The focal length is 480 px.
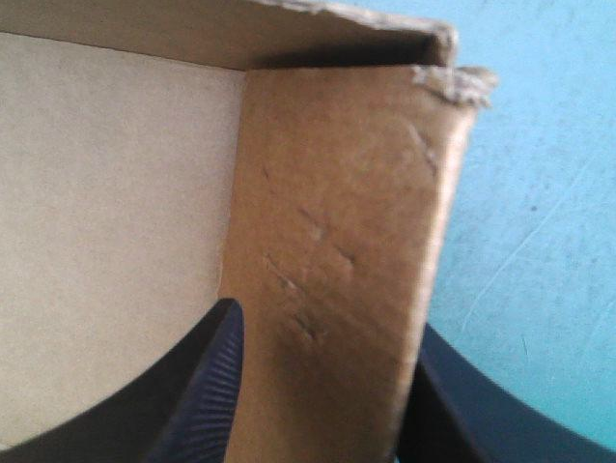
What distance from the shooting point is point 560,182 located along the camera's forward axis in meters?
0.177

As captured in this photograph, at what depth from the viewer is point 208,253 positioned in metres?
0.189

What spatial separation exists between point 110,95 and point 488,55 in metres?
0.139

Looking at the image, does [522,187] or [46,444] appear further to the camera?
[522,187]

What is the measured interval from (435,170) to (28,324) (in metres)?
0.189

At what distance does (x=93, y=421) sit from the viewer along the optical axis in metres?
0.069

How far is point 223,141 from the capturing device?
179 mm

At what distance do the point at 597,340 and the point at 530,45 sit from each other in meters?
0.114

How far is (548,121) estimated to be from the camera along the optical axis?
0.173 metres

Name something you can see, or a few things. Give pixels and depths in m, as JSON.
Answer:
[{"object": "tray floor", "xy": [115, 212], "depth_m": 0.188}]

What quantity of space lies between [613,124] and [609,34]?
3.1 cm

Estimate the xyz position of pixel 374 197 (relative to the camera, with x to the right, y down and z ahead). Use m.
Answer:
(0.013, -0.006, 0.091)

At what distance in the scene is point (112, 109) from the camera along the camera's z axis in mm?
179

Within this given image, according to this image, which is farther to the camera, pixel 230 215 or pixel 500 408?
pixel 230 215

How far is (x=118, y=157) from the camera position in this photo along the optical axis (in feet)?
0.600

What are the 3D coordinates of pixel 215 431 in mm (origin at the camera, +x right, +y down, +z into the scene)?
(-18, 39, 96)

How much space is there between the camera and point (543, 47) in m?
0.168

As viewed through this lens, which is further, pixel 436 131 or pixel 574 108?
pixel 574 108
